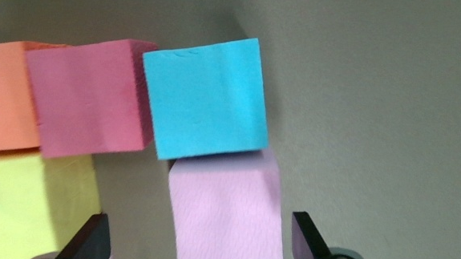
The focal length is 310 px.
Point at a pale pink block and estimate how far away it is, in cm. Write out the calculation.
Location: (225, 196)
Edge pixels: (174, 216), (280, 210)
Size in pixels = sqrt((280 - 174)**2 + (216 - 210)**2) = 106 px
True size ~ 5.5 cm
Distance from the camera = focal length * true size / size in pixels = 310 * 5.5 / 106 = 16.1 cm
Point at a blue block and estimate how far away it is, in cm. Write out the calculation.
Location: (206, 93)
Edge pixels: (150, 107), (263, 93)
Size in pixels = sqrt((263 - 150)**2 + (107 - 93)**2) = 114 px
True size ~ 5.9 cm
Distance from the camera = focal length * true size / size in pixels = 310 * 5.9 / 114 = 16.0 cm
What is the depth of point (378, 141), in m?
0.22
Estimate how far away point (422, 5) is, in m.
0.21
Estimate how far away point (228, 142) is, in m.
0.16
